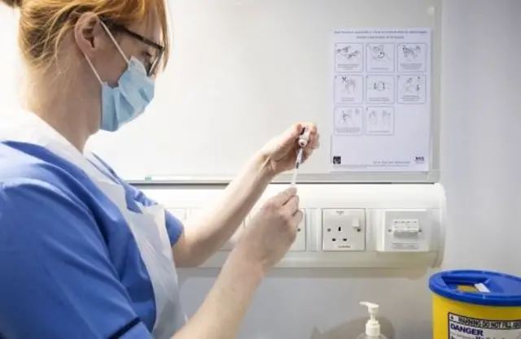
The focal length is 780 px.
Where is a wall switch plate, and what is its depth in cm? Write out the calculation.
Pixel: (404, 231)
Edges: (377, 232), (430, 229)
Apparent size = √((430 - 377)² + (232 - 229)²) = 53 px
Real size ≈ 10.6 cm
Depth = focal length × real size / apparent size = 780 × 10.6 / 53 = 156.0 cm
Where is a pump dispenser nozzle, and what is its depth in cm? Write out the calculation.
Pixel: (372, 320)
Edges: (369, 302), (374, 336)
Apparent size = √((374 - 369)² + (336 - 302)²) = 34 px
Real size ≈ 6.7 cm
Depth = focal length × real size / apparent size = 780 × 6.7 / 34 = 153.7 cm
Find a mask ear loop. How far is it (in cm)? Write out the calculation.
Pixel: (116, 46)
Edges: (98, 80), (113, 36)
Apparent size = √((113 - 98)² + (80 - 36)²) = 46 px
Real size ≈ 7.5 cm
Depth = focal length × real size / apparent size = 780 × 7.5 / 46 = 127.2 cm
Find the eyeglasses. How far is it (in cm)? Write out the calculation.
Pixel: (145, 41)
Edges: (111, 23), (159, 63)
Apparent size = √((159 - 111)² + (63 - 23)²) = 62 px
Real size ≈ 10.5 cm
Depth = focal length × real size / apparent size = 780 × 10.5 / 62 = 132.1 cm
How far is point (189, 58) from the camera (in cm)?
162.1
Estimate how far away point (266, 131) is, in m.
1.627
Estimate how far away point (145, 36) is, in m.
1.277
